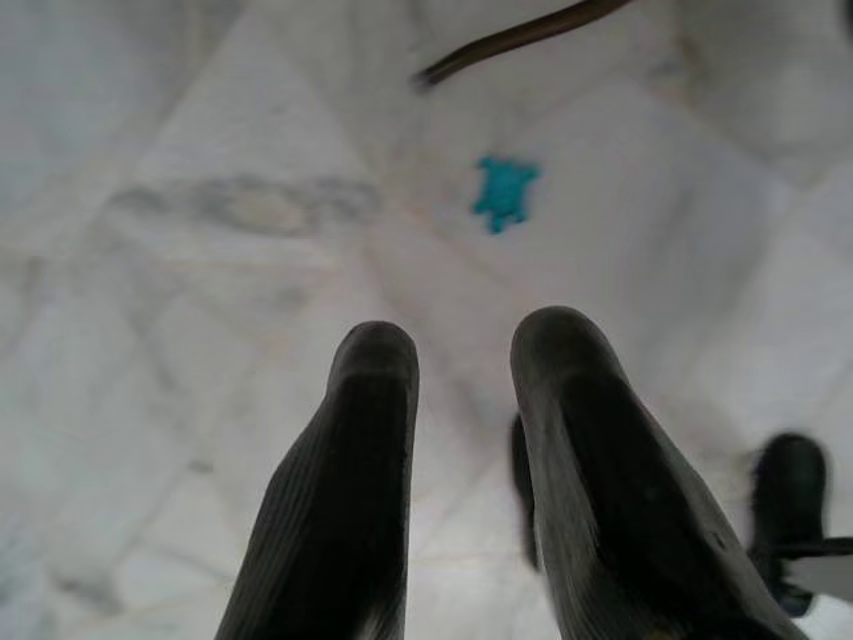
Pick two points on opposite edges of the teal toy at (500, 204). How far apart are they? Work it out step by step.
True size ≈ 8.8 cm
Endpoints: (495, 232), (510, 160)
Apparent size = sqrt((510 - 495)^2 + (232 - 160)^2) = 74 px
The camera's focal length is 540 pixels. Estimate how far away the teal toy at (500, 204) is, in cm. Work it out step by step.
Distance from the camera = focal length * true size / apparent size = 540 * 8.8 / 74 = 64.2 cm
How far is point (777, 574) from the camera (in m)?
0.598
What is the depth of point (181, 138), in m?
0.819
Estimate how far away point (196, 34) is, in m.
0.845
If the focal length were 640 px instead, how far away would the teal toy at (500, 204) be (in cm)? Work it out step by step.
Distance from the camera = focal length * true size / apparent size = 640 * 8.8 / 74 = 76.1 cm
